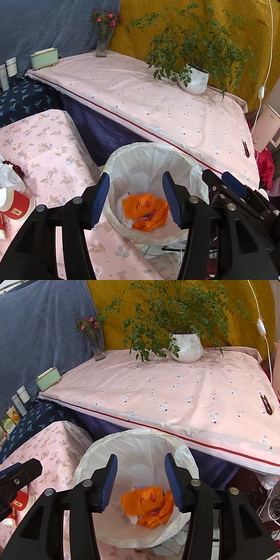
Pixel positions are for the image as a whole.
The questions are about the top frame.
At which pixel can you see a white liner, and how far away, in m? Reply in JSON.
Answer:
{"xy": [196, 175], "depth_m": 0.309}

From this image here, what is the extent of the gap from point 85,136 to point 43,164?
0.56 meters

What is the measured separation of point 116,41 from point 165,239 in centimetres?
126.3

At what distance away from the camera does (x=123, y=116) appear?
38.5 cm

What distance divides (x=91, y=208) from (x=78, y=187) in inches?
7.93

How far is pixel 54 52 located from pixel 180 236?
1.04 metres

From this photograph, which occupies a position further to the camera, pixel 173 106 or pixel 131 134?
pixel 131 134

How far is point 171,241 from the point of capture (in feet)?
0.61

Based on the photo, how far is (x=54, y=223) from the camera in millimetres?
59

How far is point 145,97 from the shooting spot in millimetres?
484

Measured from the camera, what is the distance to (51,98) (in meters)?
0.64

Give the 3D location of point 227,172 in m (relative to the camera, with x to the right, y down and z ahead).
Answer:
(0.142, 0.052, 0.176)

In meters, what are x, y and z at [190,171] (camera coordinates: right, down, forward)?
(0.131, 0.082, 0.318)

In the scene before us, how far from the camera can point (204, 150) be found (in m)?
0.34

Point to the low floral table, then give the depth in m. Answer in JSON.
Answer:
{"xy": [53, 150], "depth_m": 0.284}

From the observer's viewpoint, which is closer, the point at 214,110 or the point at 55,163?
the point at 55,163

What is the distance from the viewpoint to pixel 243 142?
0.44m

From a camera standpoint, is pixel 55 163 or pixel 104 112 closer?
pixel 55 163

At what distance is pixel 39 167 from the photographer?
247 millimetres
